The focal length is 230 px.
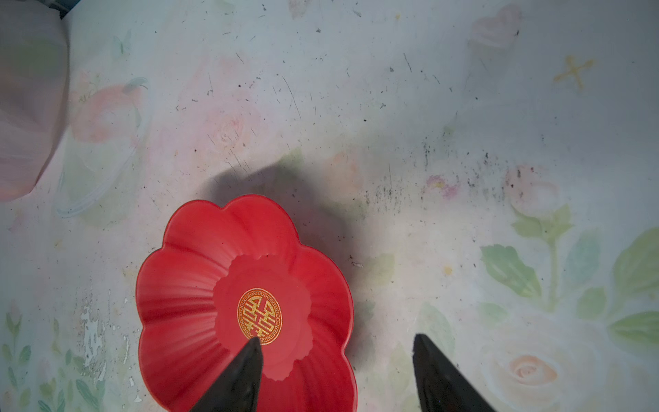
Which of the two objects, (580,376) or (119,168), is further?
(119,168)

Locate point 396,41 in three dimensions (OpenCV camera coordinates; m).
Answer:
(0.058, -0.156, 0.222)

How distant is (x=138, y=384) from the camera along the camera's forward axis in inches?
13.09

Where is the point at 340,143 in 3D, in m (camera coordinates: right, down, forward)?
(0.005, -0.069, 0.238)

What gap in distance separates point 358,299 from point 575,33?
0.894 feet

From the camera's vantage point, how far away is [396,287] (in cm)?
22.1

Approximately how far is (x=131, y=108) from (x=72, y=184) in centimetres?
17.4

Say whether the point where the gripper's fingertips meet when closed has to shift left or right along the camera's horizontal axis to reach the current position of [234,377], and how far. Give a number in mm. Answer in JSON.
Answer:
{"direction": "left", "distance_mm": 30}

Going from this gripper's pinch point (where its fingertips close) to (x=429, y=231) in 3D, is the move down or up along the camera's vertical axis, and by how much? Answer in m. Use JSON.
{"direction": "up", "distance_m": 0.037}

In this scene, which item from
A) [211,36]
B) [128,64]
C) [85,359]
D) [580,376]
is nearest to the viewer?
[580,376]

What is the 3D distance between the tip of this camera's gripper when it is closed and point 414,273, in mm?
143

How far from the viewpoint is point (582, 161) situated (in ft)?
0.587

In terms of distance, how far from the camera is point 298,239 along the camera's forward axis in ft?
0.643

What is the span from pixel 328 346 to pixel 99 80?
49.4 cm

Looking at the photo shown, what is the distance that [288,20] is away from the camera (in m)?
0.257

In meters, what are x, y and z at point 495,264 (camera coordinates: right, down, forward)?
(0.136, 0.039, 0.196)

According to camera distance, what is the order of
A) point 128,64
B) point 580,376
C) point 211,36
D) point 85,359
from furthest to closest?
point 85,359
point 128,64
point 211,36
point 580,376

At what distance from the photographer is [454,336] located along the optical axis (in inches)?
8.10

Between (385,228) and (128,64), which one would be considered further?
(128,64)

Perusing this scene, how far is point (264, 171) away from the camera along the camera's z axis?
0.266m

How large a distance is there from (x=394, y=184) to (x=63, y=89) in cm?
55.6

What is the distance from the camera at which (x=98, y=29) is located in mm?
358

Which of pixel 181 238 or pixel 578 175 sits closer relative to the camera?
pixel 578 175

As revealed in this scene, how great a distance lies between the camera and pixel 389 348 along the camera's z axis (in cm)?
22.3

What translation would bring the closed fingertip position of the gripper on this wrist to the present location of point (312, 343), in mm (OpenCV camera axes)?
(-24, 77, 152)

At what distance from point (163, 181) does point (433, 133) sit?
34.1 centimetres

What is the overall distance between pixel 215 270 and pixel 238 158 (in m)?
0.128
